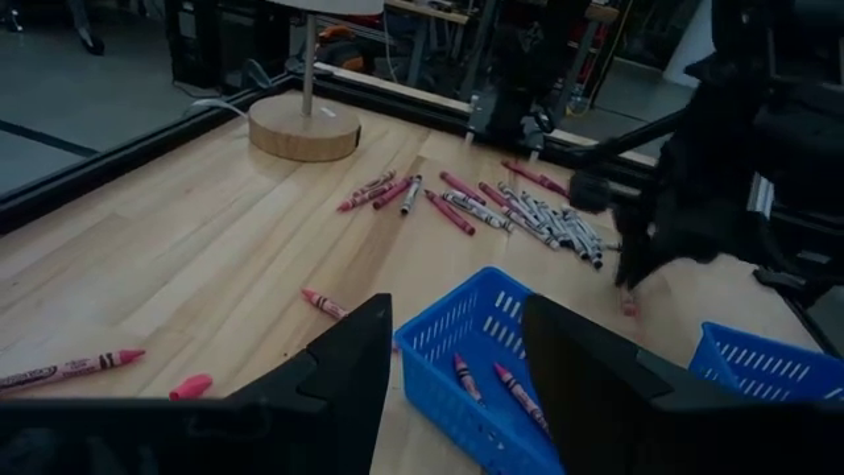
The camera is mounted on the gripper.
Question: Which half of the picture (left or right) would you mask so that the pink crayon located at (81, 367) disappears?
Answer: left

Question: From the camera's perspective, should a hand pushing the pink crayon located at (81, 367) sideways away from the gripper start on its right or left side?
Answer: right

